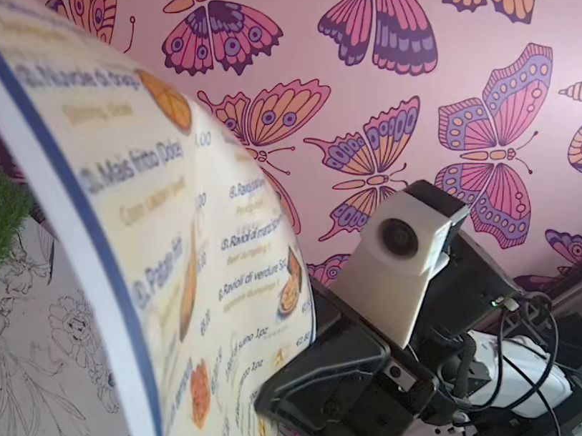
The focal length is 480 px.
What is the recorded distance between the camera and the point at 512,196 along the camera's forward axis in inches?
34.56

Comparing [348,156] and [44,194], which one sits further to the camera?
[348,156]

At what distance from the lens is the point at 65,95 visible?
0.207 feet

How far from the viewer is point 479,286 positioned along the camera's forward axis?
14.40 inches

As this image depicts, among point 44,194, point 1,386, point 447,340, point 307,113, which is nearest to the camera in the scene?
point 44,194

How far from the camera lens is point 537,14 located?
2.530 feet

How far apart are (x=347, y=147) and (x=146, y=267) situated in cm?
73.7

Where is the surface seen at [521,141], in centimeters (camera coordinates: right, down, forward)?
(33.2, -11.3, 84.3)

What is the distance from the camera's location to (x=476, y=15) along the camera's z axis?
0.755 meters

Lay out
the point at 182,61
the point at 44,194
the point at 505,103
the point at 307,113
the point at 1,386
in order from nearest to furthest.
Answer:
the point at 44,194, the point at 1,386, the point at 182,61, the point at 307,113, the point at 505,103

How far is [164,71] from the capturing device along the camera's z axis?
697 mm

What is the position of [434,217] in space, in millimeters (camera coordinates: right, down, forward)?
(69, -1, 278)

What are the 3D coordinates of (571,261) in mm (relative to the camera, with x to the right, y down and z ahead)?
(437, 63, 942)

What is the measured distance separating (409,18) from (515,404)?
47.5 cm

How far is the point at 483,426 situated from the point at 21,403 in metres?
0.515

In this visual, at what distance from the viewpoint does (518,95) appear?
0.813 meters

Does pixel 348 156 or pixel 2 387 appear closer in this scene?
pixel 2 387

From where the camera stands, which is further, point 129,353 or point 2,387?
point 2,387

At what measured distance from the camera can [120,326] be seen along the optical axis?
0.216 feet

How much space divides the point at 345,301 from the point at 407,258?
0.052 m

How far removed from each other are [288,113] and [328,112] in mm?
60

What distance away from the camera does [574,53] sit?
2.634ft

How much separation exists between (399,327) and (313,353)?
84 millimetres
